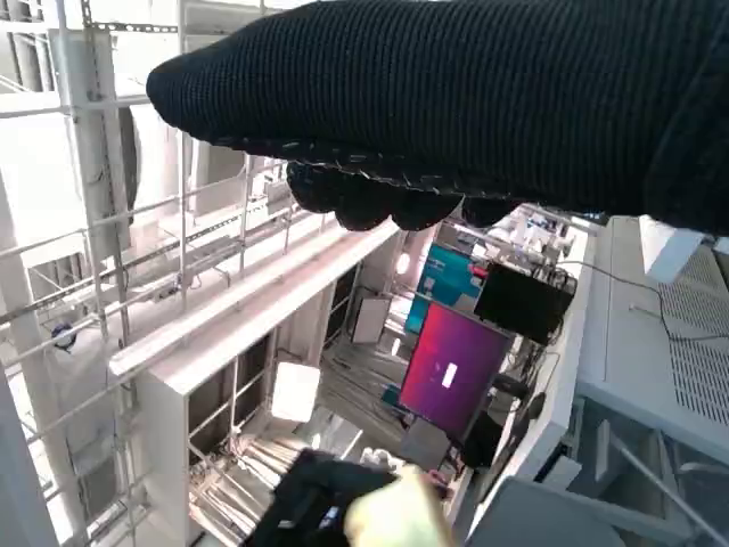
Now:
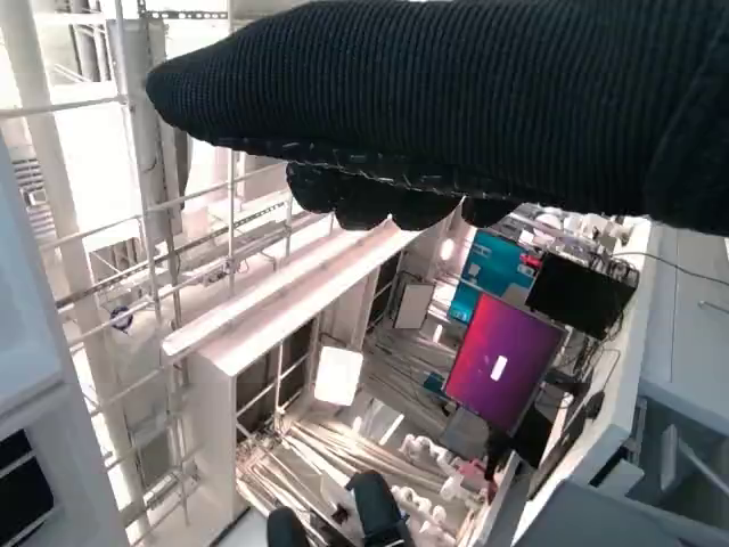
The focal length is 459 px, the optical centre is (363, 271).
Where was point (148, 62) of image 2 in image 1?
[94, 73]
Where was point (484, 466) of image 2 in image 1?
[441, 476]
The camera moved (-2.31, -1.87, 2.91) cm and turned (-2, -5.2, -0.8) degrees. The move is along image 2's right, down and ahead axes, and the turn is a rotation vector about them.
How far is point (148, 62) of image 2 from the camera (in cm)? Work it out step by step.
Same point in image 1: (94, 73)
Lens distortion: small
Corrected for the turn = (94, 73) rotated by (2, 5.2, 0.8) degrees = (146, 60)
Shift in x = 146 − 148 = -2 px, too small to triangulate
Depth by eye ≈ 206.9 cm
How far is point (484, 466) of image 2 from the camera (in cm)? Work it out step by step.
Same point in image 1: (441, 476)
Lens distortion: small
Corrected for the turn = (441, 476) rotated by (2, 5.2, 0.8) degrees = (480, 462)
Shift in x = 480 − 484 = -4 px, too small to triangulate
Depth by eye ≈ 344.2 cm
